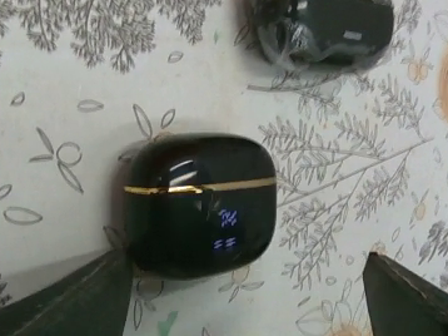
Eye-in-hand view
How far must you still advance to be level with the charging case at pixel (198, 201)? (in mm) Around 7 mm.
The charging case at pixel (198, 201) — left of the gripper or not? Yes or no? Yes.
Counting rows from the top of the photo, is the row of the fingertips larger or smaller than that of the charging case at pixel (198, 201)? Larger.
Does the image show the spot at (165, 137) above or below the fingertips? Above.
